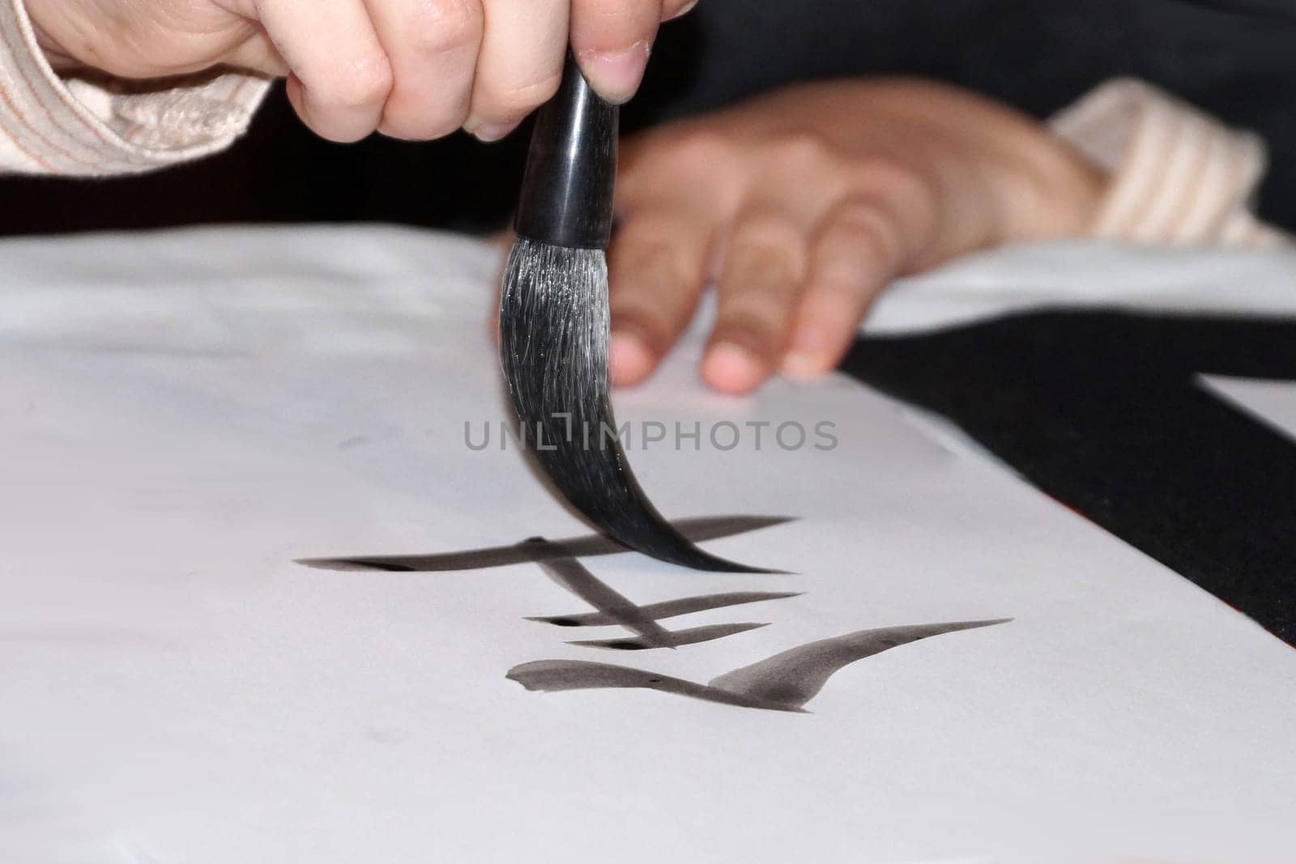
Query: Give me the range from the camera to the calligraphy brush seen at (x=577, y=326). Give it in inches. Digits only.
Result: 17.9
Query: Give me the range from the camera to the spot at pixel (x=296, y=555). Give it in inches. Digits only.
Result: 17.4
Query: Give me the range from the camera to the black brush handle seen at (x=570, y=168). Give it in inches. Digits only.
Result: 17.3
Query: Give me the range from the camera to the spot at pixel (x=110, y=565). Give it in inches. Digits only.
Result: 17.1
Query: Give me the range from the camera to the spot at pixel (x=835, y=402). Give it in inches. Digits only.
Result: 22.1
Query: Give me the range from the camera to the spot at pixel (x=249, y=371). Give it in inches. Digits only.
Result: 21.0
